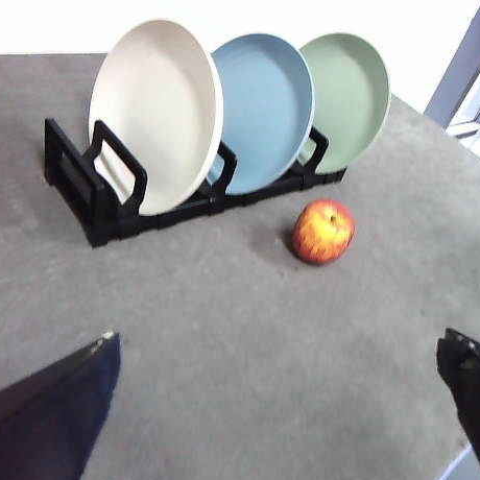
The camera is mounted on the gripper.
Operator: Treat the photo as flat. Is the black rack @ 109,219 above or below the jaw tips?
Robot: Above
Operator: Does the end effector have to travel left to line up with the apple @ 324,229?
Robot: No
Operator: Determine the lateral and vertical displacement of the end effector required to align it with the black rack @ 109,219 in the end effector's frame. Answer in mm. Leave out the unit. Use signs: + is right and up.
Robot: [-180, -70]
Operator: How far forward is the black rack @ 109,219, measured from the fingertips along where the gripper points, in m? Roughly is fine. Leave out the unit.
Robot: 0.37
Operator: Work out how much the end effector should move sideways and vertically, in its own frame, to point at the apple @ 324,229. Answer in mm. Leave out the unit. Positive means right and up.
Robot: [47, -96]
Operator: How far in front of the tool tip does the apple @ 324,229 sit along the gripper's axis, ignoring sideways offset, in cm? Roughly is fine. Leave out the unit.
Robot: 42
